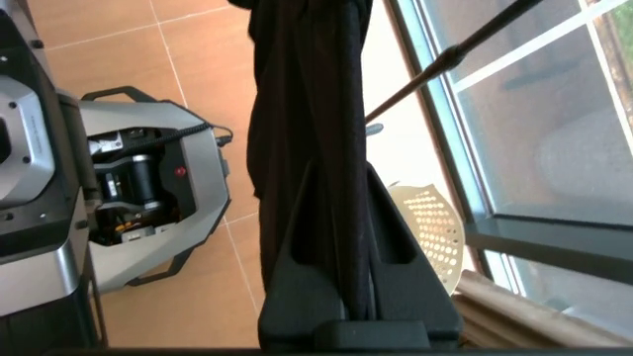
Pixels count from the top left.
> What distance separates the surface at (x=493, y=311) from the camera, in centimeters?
101.7
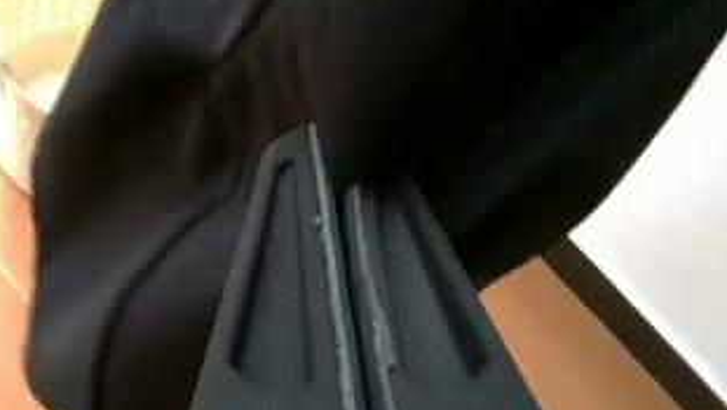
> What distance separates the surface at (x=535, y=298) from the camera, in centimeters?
160.4
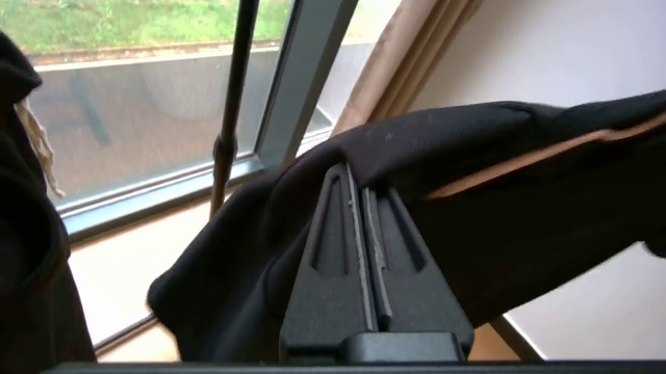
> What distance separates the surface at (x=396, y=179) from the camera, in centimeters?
12.4
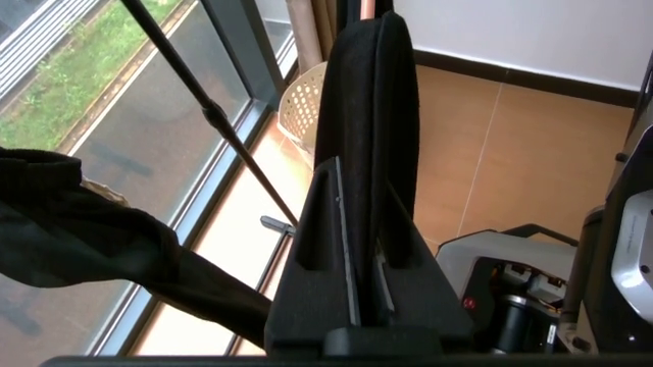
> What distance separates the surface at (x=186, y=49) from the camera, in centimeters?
121.6
